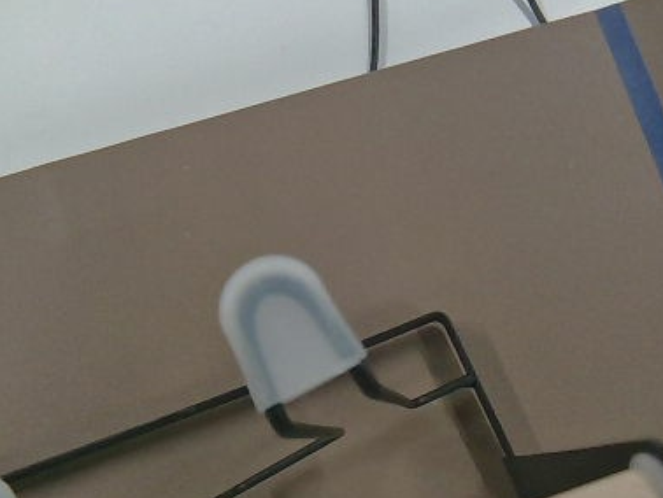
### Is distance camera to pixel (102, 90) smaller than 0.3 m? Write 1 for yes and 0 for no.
0

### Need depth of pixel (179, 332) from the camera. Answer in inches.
about 12.1 in

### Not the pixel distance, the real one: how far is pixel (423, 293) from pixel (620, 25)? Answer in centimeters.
about 13.4 cm

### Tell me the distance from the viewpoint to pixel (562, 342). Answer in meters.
about 0.296 m

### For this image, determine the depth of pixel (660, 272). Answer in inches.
about 11.8 in

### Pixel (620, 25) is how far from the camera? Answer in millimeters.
about 328 mm

